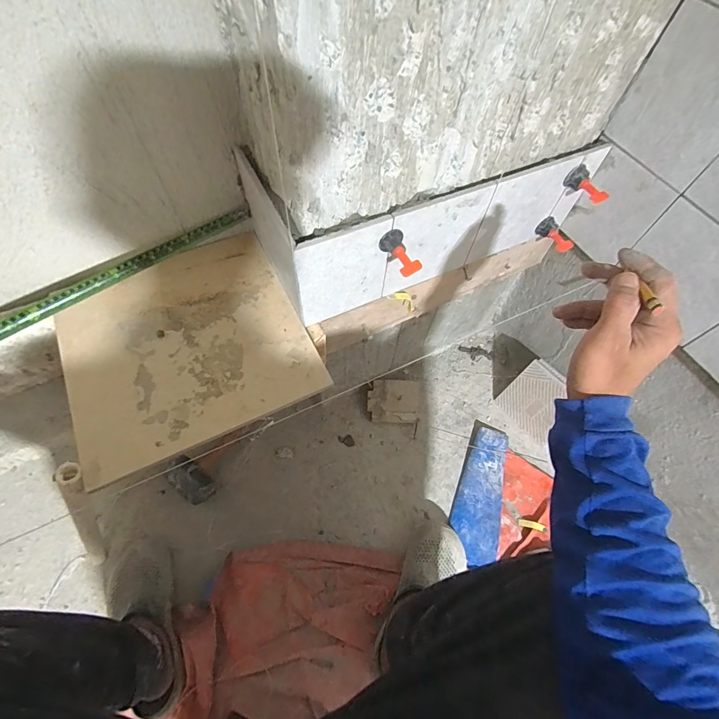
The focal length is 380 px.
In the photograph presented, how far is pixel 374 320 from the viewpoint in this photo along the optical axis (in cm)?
61.0

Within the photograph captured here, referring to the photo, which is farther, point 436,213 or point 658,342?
point 436,213

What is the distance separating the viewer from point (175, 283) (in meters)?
0.549

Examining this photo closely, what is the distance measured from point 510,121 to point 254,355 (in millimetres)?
416

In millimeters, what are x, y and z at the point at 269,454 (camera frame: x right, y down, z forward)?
(-198, 209, 834)

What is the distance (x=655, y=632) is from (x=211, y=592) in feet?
2.222

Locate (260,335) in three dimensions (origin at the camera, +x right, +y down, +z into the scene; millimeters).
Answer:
(-135, -33, 515)

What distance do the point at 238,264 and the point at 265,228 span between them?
6.9 centimetres

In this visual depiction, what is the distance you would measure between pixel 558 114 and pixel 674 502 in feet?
2.224

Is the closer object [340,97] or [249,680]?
[340,97]

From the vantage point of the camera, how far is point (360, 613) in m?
0.687

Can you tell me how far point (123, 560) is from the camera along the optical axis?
0.694 metres

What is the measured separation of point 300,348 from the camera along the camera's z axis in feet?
1.669

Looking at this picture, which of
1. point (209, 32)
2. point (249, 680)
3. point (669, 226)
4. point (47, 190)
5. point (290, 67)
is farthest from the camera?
point (249, 680)

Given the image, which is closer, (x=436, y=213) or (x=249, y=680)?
(x=436, y=213)

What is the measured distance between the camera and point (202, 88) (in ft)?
1.385

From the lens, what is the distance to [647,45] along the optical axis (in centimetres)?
43.9

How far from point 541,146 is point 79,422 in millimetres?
669

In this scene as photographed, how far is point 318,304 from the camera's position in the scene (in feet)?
1.656

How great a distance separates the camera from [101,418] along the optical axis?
44.6 centimetres

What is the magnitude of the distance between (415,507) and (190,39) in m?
0.806

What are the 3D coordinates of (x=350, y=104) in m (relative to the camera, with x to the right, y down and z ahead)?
(-0.008, -0.223, 0.332)

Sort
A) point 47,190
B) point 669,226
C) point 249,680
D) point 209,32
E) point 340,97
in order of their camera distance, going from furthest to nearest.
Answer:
point 249,680 → point 669,226 → point 47,190 → point 209,32 → point 340,97
